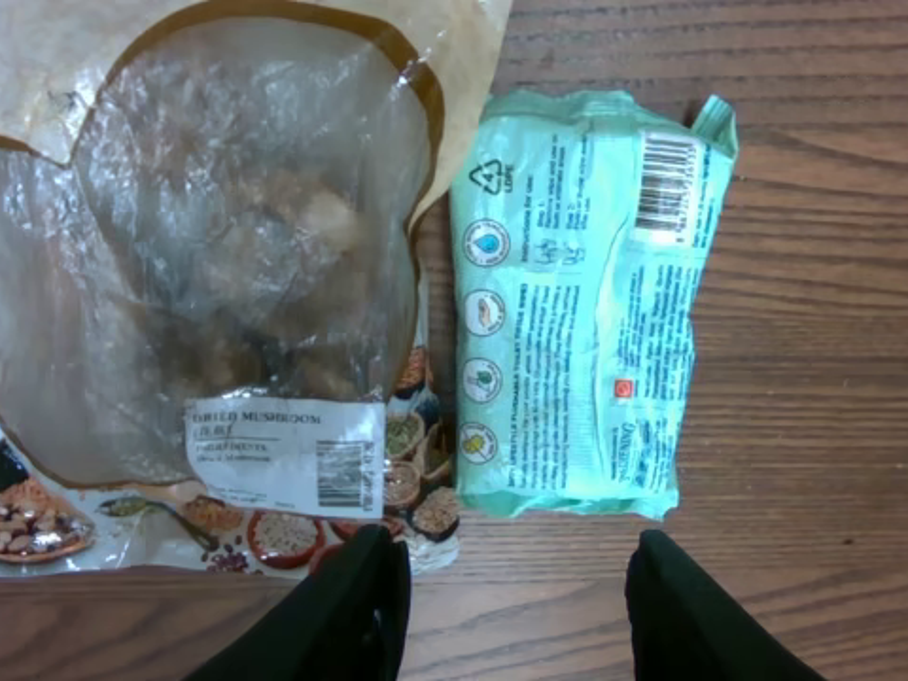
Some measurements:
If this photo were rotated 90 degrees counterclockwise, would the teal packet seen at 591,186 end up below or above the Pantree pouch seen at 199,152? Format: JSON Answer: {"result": "above"}
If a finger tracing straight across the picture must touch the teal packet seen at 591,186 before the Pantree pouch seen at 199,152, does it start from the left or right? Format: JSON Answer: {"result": "right"}
